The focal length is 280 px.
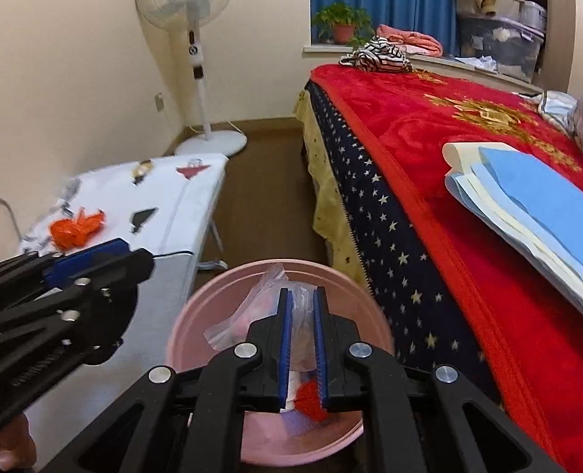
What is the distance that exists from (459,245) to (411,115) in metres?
0.309

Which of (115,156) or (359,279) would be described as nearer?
(359,279)

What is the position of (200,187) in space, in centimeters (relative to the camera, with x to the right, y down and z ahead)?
(-17.3, -9.3, 50.2)

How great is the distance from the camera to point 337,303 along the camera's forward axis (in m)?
0.352

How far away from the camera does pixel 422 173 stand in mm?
277

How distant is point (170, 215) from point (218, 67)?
1252 millimetres

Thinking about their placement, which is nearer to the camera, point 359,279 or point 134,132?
point 359,279

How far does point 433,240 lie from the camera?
21.0 cm

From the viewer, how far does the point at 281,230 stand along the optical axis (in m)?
0.966

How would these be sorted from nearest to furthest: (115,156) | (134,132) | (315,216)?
(315,216), (115,156), (134,132)

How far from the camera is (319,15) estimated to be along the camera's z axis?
1.276 metres

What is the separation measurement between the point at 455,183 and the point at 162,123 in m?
1.417

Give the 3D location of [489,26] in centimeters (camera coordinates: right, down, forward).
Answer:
(141.8, -151.9, 117.5)

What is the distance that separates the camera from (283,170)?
1.255 metres

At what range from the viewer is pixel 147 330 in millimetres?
286

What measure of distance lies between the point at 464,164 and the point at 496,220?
6.1cm

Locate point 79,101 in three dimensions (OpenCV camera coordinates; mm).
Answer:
(-655, -406, 593)

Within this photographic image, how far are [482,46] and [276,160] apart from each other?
1.845 m

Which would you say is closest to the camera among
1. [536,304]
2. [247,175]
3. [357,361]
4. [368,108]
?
[357,361]

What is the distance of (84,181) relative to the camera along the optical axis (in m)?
0.571

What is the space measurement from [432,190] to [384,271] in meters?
0.097

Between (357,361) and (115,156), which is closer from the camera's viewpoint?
(357,361)

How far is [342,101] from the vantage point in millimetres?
519
